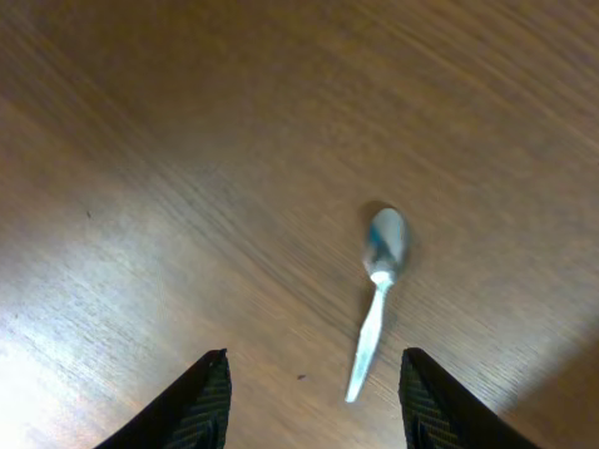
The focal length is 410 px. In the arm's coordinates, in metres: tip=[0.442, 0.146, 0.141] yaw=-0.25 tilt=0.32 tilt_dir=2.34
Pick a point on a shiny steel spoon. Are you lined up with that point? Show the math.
Shiny steel spoon: pixel (385, 252)
Going straight down, the gripper lands at: (388, 214)
Offset right in the picture ≈ 0.000 m
Offset up in the picture ≈ -0.023 m
Picture right, in the arm's axes = (cos(yaw), sin(yaw)) = (cos(-0.25), sin(-0.25)) = (0.969, -0.247)
Picture up, in the arm's axes = (-sin(yaw), cos(yaw)) = (0.247, 0.969)
Move = offset right × picture right + offset up × picture up = 0.000 × (0.969, -0.247) + (-0.023) × (0.247, 0.969) = (-0.006, -0.022) m
Target = tip + move = (0.442, 0.146) + (-0.006, -0.022) = (0.436, 0.124) m
Length of the move = √((-0.006)² + (-0.022)²) = 0.023 m
Lined up (within 0.02 m)? 0.023 ≥ 0.02, so no
